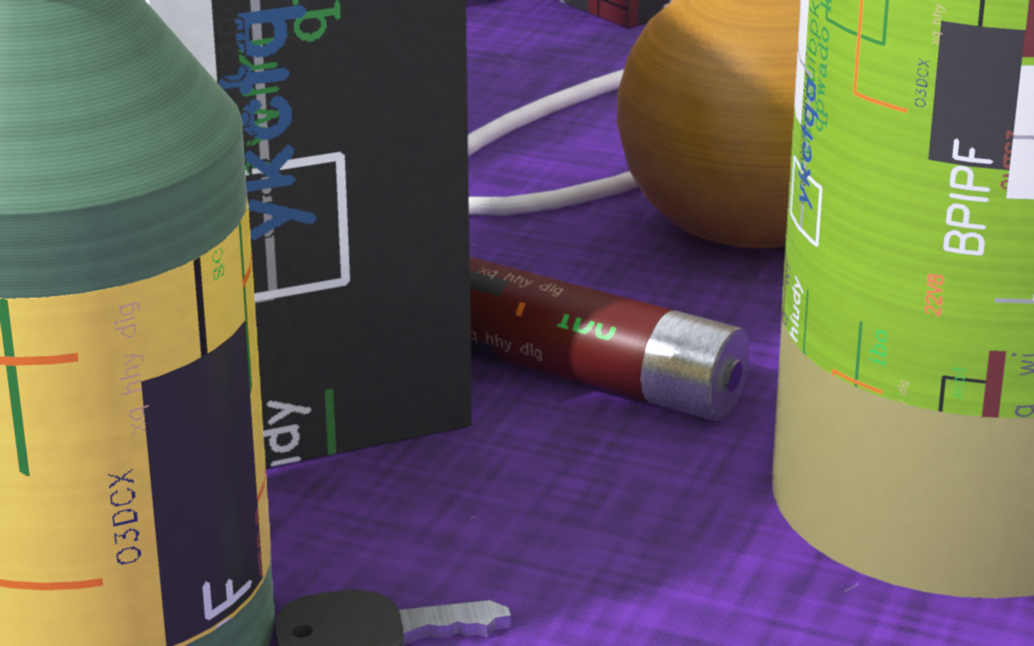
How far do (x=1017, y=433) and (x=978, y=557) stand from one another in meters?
0.028

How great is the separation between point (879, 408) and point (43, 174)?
0.163 metres

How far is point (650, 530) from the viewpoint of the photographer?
43.8cm

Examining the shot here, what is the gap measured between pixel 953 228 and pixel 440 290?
118 millimetres

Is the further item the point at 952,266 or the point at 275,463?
the point at 275,463

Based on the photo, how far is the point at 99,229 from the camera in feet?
1.106

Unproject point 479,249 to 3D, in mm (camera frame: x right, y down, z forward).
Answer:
(-9, -18, 551)

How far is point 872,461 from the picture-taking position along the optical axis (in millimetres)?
412

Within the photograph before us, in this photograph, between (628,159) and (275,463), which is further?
(628,159)

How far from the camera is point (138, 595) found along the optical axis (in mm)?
369

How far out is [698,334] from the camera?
0.468m

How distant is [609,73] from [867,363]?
27.0 cm

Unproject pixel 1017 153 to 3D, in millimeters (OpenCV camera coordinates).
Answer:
(86, -29, 374)

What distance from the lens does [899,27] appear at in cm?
37.3

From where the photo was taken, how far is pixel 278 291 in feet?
1.445

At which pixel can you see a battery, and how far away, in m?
(607,341), 0.475 m

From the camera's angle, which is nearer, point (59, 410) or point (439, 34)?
point (59, 410)

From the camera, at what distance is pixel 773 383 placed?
19.30 inches
